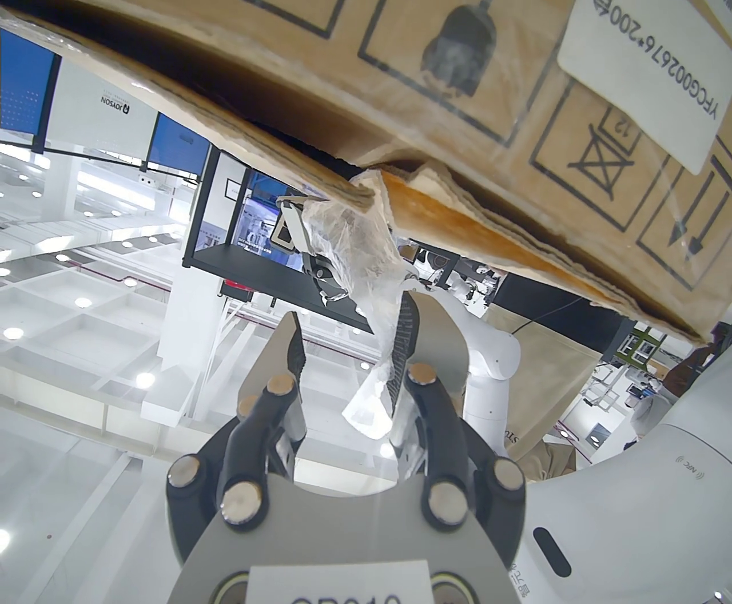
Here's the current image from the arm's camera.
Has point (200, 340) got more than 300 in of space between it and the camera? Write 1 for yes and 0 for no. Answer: 0
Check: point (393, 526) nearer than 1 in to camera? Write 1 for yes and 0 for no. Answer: 0
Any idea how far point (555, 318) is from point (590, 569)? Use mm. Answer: 605 mm.
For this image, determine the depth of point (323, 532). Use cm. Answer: 6.3 cm.
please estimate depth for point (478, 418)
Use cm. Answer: 56.0 cm.
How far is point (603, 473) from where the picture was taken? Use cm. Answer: 39.7 cm.
